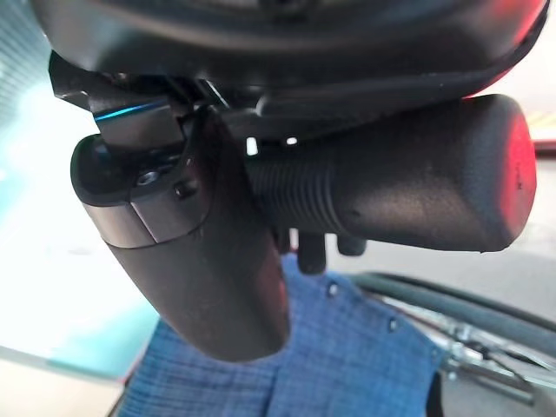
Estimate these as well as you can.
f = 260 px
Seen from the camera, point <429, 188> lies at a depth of 50 mm.
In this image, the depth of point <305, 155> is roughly 69 mm.
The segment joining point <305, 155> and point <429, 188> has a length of 31 mm.
